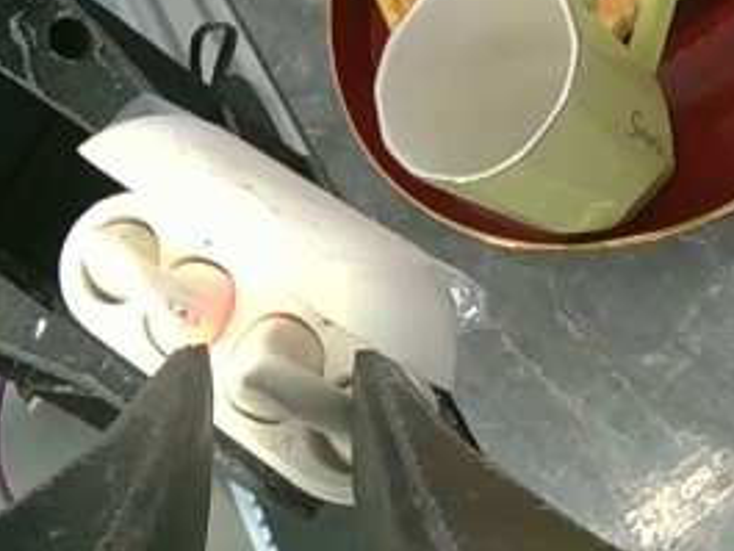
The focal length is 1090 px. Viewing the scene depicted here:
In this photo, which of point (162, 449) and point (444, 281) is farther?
point (444, 281)

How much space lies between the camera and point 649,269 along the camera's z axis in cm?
45.0

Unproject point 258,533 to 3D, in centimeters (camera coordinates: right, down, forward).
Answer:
(-5.4, 12.6, 53.6)

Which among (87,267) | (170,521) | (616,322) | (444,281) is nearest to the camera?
(170,521)

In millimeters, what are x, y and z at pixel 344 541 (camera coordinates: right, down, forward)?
(-11, 122, 504)

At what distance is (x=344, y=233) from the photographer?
0.483 feet

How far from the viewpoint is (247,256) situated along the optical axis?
15.4 cm

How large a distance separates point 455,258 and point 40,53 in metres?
0.339

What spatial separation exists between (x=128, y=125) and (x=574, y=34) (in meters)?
0.227

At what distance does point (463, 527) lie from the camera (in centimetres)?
8.8

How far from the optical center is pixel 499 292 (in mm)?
489

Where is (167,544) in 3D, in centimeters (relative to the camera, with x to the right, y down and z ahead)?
(-1.7, 2.3, 9.3)

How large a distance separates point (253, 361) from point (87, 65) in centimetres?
6.6

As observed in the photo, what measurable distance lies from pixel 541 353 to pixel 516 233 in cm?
5.3

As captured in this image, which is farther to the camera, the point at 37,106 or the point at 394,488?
the point at 37,106

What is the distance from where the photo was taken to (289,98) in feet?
1.958

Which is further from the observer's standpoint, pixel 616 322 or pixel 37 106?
pixel 616 322

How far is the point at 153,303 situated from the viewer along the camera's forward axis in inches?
6.39

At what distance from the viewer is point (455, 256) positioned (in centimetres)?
50.7

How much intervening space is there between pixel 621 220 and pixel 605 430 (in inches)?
3.35

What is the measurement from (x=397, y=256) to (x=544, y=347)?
333mm

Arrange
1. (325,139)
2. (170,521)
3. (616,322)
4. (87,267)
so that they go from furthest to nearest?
(325,139) → (616,322) → (87,267) → (170,521)

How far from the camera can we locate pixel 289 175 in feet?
0.514
